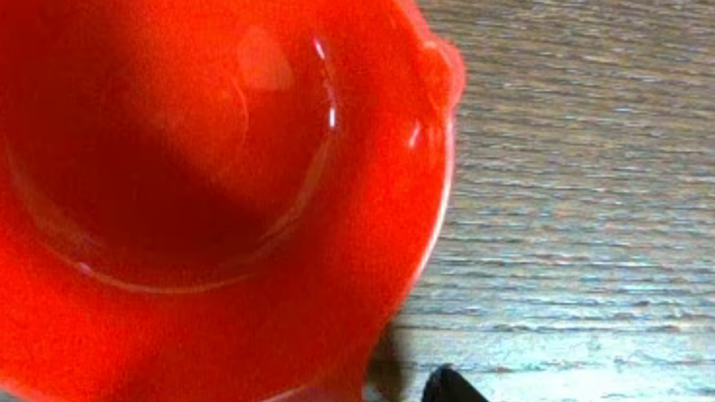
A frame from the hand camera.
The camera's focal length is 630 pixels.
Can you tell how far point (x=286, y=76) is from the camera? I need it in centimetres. 8.8 cm
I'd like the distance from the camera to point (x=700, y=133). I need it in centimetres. 10.8 cm
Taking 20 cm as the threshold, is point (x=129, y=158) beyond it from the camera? no
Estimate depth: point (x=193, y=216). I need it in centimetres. 9.1 cm
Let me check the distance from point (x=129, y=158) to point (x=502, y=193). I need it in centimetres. 5.8 cm
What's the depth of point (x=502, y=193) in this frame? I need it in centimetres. 10.3 cm
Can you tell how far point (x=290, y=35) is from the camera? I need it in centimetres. 8.6 cm
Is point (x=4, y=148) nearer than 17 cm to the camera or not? yes
